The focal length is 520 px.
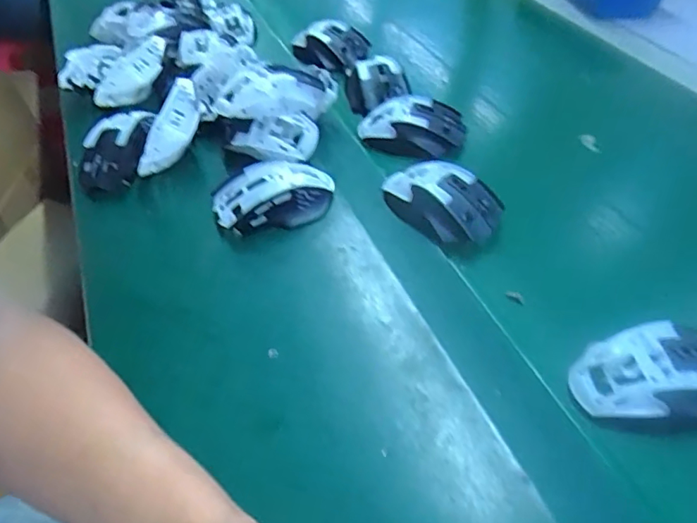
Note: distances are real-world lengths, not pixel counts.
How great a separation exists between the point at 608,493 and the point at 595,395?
0.066m

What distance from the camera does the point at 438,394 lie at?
0.365 m

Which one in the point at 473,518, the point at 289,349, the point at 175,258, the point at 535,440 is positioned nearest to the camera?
the point at 473,518

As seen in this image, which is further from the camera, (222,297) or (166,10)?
(166,10)

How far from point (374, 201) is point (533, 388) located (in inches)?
8.89

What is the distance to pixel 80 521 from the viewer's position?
285 millimetres

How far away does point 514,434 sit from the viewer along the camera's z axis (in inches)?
13.69

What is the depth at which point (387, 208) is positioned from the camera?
0.491 meters

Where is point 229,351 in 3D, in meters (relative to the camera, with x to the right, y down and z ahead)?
(-0.093, 0.070, 0.402)

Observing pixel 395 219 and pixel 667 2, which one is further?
pixel 667 2

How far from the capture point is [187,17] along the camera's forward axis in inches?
27.29

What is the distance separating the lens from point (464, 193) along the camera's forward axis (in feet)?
1.541

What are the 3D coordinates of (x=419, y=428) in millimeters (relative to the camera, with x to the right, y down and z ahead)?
(48, 113, 351)

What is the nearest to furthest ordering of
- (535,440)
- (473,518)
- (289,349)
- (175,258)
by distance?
1. (473,518)
2. (535,440)
3. (289,349)
4. (175,258)

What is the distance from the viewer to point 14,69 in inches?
59.00

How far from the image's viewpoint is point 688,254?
39.89 inches

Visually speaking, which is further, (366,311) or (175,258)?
(175,258)

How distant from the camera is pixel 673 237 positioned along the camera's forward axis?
3.354ft

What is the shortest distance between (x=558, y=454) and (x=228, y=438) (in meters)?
0.220

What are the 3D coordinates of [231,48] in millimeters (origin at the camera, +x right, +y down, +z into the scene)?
(-139, -251, 611)

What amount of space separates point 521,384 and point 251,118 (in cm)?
34.6

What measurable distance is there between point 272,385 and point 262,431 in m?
0.036

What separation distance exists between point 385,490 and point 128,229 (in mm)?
350
